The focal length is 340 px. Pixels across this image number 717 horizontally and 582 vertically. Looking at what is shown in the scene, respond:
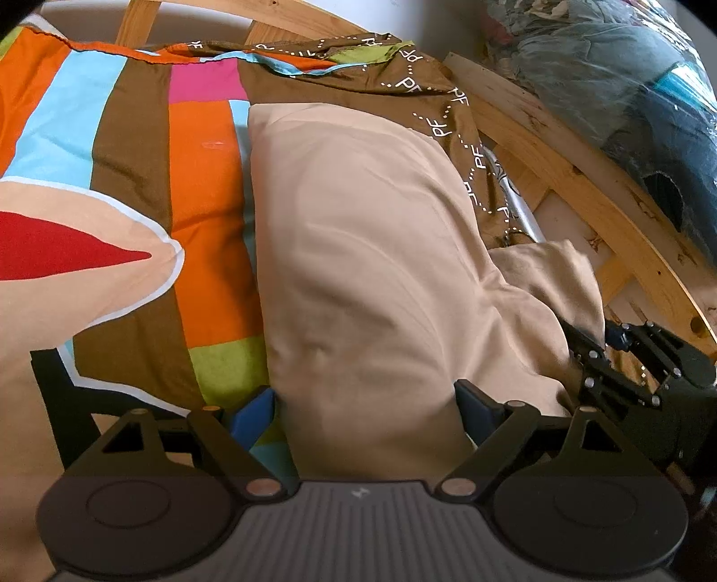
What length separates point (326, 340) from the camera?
149 millimetres

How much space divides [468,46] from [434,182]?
0.65 m

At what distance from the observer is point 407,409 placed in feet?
0.43

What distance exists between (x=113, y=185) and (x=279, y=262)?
157mm

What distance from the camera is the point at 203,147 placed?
23.1 centimetres

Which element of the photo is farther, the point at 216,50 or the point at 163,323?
the point at 216,50

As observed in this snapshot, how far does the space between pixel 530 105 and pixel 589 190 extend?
19.6 cm

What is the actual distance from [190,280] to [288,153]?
0.337 feet

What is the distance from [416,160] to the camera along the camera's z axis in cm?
23.0

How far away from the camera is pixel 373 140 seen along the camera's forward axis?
22.0 cm

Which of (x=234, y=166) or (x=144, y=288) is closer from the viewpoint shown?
(x=144, y=288)

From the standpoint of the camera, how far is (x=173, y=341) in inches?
6.35

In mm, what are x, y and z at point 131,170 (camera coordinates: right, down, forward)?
(-177, -107, 190)

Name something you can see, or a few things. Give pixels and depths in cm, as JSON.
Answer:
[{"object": "beige garment", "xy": [381, 268], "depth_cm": 16.4}]

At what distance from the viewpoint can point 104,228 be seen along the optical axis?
16.5cm

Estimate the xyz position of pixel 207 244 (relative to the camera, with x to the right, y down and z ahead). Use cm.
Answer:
(-11.1, -4.8, 21.4)

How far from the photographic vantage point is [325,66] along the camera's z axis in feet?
1.19

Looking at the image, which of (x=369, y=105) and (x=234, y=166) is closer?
(x=234, y=166)
